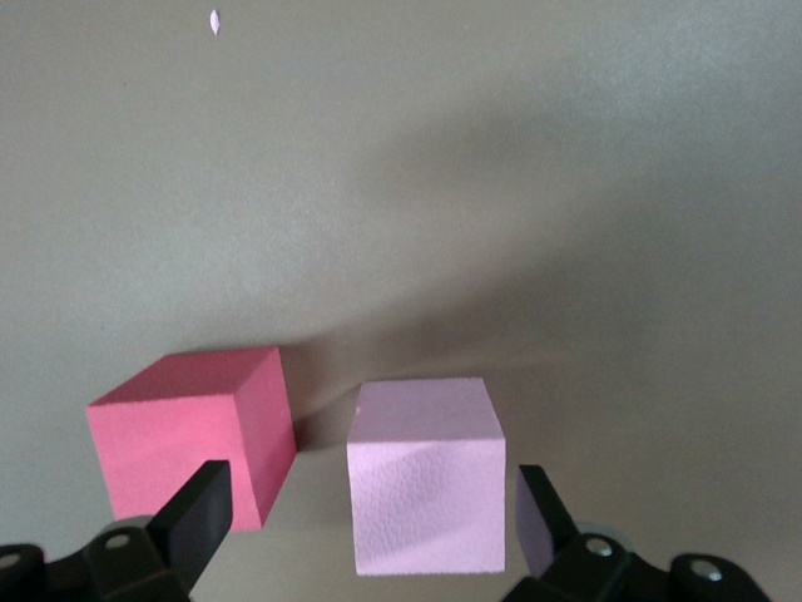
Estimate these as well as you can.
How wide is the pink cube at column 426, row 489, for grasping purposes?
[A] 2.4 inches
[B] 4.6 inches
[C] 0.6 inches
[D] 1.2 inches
[A] 2.4 inches
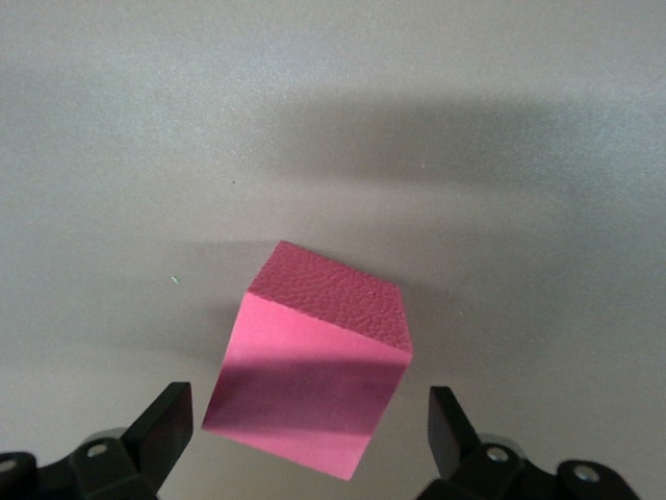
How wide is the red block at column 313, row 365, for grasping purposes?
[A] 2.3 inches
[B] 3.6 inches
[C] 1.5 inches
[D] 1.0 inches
[A] 2.3 inches
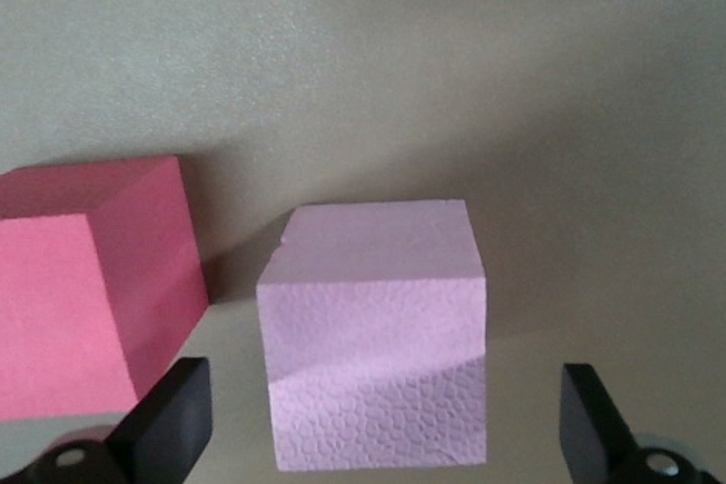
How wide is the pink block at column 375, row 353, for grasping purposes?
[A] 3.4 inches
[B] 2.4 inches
[B] 2.4 inches
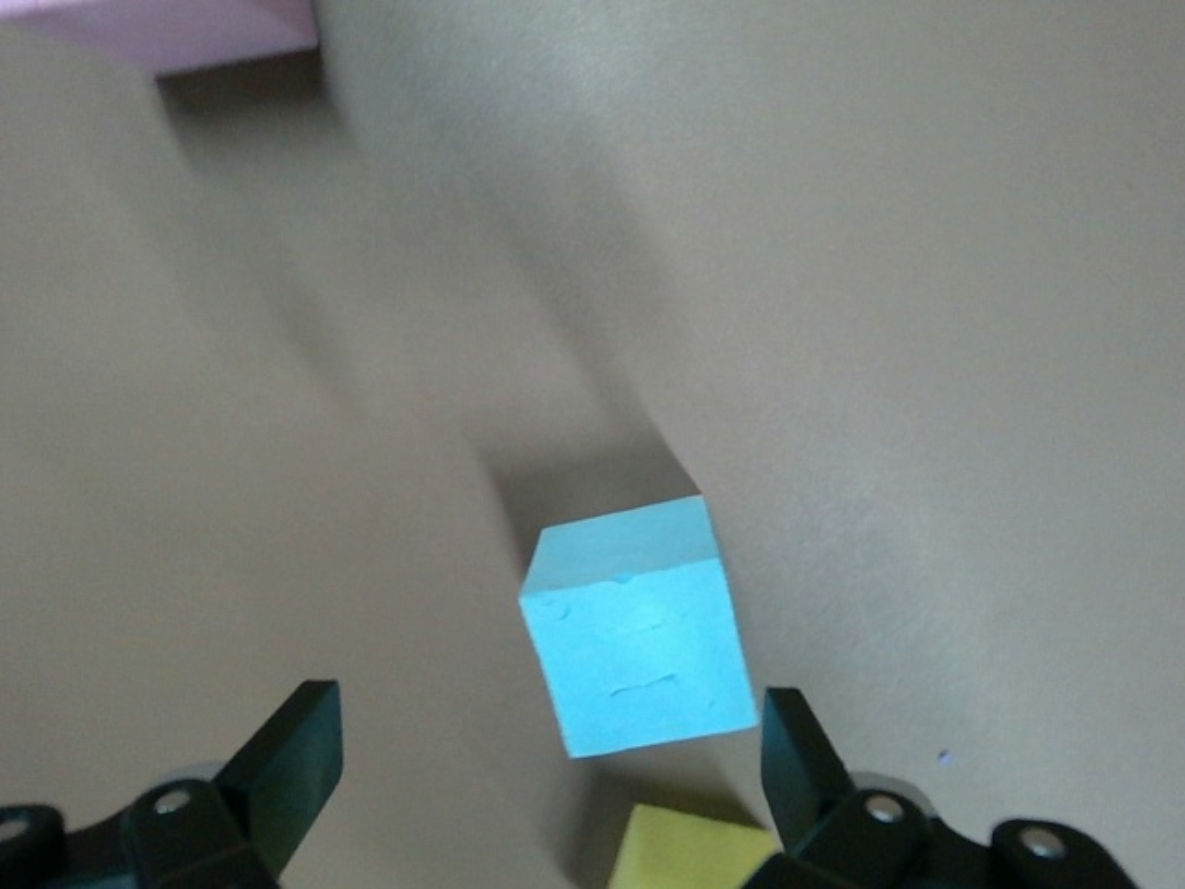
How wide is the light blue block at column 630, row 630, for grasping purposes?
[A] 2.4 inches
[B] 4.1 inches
[A] 2.4 inches
